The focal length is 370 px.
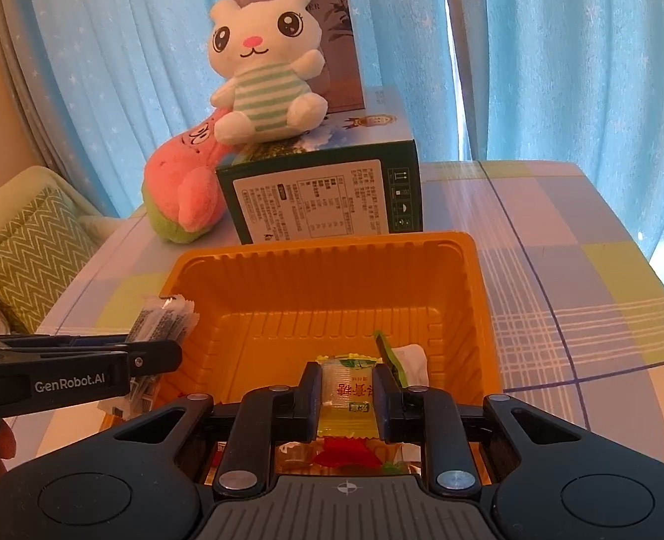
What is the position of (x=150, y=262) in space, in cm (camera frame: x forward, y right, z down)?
(48.7, -25.9, -1.3)

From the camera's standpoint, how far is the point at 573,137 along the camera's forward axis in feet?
1.676

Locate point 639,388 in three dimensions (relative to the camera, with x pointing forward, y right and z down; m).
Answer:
(0.215, 0.250, 0.094)

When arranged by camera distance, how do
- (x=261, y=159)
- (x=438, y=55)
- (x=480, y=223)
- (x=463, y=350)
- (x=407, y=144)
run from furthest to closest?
1. (x=438, y=55)
2. (x=480, y=223)
3. (x=261, y=159)
4. (x=407, y=144)
5. (x=463, y=350)

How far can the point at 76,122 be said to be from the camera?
0.973 metres

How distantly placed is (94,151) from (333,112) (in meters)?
1.049

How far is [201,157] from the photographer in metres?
0.457

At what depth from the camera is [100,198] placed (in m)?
1.195

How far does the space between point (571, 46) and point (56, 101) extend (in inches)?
56.88

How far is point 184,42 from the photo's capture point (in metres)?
0.626

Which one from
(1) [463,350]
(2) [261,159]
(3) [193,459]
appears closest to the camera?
(3) [193,459]

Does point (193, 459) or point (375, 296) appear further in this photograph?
point (375, 296)

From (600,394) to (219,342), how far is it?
1.116ft

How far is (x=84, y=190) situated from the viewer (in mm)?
1170

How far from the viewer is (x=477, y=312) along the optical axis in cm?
23.4

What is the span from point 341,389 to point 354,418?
0.011 m

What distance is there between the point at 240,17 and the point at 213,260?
0.250 meters

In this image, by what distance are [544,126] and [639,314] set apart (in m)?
0.402

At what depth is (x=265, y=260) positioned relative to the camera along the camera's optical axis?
326 millimetres

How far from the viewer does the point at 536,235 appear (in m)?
0.380

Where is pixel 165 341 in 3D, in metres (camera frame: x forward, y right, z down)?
(0.198, -0.097, 0.040)

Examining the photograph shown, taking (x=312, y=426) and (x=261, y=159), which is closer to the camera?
(x=312, y=426)

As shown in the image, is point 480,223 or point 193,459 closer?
point 193,459
